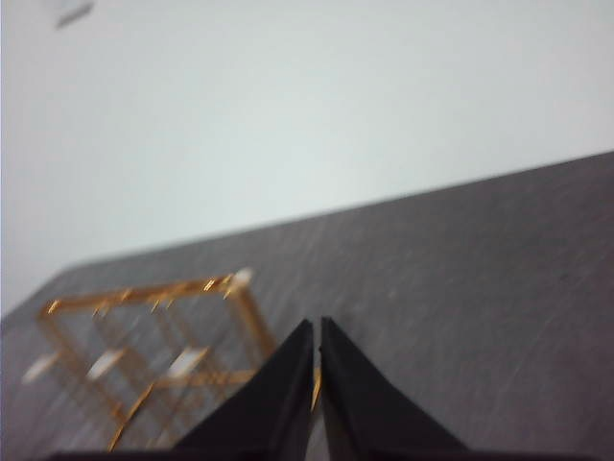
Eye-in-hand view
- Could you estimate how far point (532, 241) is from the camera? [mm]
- about 530 mm
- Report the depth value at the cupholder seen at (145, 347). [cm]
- about 62.1 cm
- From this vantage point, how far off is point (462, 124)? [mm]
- about 688 mm
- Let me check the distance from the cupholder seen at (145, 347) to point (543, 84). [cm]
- about 69.0 cm
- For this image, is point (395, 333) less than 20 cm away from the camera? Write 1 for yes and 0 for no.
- 0
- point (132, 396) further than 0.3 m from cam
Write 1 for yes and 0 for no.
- 1
